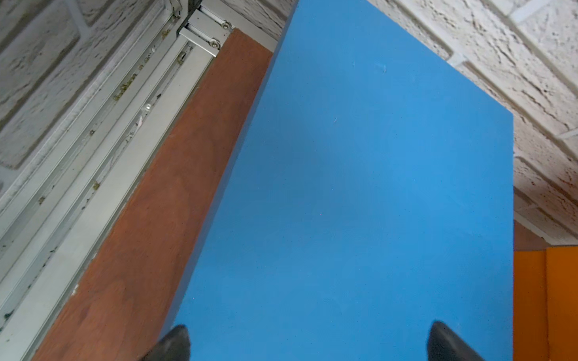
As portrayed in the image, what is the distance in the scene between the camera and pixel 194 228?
0.258 metres

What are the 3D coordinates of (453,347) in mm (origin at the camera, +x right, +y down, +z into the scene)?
(49, 46, 75)

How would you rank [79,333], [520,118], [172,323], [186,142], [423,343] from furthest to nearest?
[520,118], [186,142], [79,333], [423,343], [172,323]

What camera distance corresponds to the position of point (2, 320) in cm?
22.9

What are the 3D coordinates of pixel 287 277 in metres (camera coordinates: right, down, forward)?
(0.000, 0.052, 0.155)

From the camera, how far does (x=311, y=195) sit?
17.0 centimetres

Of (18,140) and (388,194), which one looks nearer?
(388,194)

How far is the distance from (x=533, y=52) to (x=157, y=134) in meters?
0.381

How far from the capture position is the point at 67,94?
0.260 m

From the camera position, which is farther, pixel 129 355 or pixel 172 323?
pixel 129 355

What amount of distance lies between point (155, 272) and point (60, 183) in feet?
0.396

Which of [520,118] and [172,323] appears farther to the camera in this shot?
[520,118]

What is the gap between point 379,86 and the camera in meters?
0.208

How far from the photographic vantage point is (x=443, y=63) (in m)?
0.240

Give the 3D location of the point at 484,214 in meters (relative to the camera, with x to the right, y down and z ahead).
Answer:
(0.173, 0.028, 0.219)

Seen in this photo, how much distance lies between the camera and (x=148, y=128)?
285 millimetres

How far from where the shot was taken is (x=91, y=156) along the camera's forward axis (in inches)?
10.76

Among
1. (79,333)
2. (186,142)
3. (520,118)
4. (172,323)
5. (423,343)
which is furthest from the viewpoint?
(520,118)

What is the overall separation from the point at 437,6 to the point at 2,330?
451mm

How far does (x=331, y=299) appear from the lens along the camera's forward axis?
160mm

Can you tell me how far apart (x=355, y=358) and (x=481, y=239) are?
14.5 centimetres

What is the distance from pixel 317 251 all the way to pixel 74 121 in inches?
10.60

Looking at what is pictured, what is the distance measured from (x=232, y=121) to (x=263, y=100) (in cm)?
12.5
